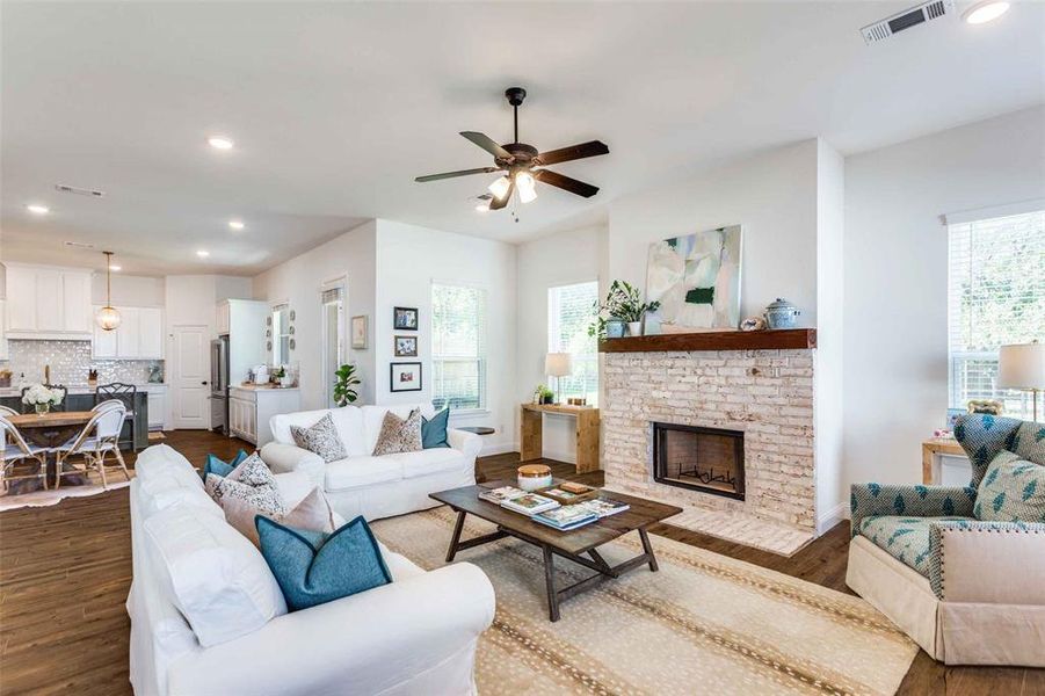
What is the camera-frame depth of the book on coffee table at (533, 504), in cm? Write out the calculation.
Edges: (500, 504), (559, 504)
True span across the view: about 35.3 cm
Span in the image = 559 - 500 = 59 px
Focal length: about 510 px
Depth = focal length * true span / span in the image = 510 * 35.3 / 59 = 305.1 cm
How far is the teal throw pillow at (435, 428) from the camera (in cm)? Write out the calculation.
Edges: (444, 407), (442, 447)
True span across the view: about 37.0 cm
Span in the image = sqrt((444 - 442)^2 + (447 - 407)^2) = 40 px
Depth = focal length * true span / span in the image = 510 * 37.0 / 40 = 471.8 cm
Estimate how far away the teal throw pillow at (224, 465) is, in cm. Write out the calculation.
Edges: (205, 461), (249, 455)
True span across the view: about 23.0 cm
Span in the image = sqrt((249 - 205)^2 + (461 - 455)^2) = 44 px
Depth = focal length * true span / span in the image = 510 * 23.0 / 44 = 266.6 cm
